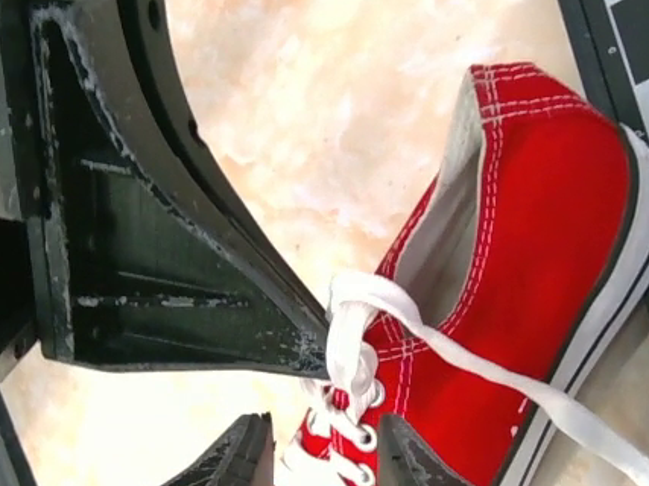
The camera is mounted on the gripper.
Which way should the shoe seen at (473,331) slide to get closer to the centre of the photo, right or left?
1: left
2: right

1

If you slide a card upward over the picture from the bottom, which of the white shoelace seen at (312,477) or the shoe seen at (473,331) disappears later?
1: the white shoelace
2: the shoe

2

With y pointing up, when moving the mouse from the shoe seen at (473,331) to the white shoelace seen at (312,477), is the vertical offset negative or positive?
1: negative
2: positive

1

If the arm slides the shoe seen at (473,331) to the left in the image, does that move it away from or toward the white shoelace seen at (312,477)?
1: toward
2: away from

1

